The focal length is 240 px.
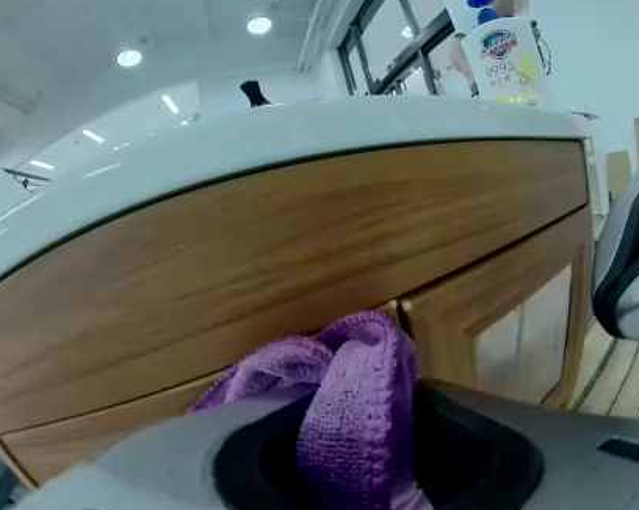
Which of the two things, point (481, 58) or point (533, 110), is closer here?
point (533, 110)

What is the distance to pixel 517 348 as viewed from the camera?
0.150 meters

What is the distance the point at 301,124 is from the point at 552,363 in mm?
338

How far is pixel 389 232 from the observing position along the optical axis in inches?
4.10

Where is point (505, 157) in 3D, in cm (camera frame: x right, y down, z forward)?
(11.7, -6.6, 11.7)

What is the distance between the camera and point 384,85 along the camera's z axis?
3720mm

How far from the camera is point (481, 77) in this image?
20.5 cm

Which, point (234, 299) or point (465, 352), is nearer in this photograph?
point (234, 299)

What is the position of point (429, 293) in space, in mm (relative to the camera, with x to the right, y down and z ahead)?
(57, 20, 113)

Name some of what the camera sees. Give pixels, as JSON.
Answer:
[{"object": "bottle", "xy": [503, 39]}]

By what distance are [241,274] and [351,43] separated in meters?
6.237

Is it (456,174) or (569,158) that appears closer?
(456,174)

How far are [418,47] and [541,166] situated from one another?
408.3 cm

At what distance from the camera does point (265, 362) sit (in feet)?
0.349

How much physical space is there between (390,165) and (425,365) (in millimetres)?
110

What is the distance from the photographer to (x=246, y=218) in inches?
3.58

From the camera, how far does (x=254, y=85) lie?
0.337m

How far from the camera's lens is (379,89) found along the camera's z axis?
3.924 m
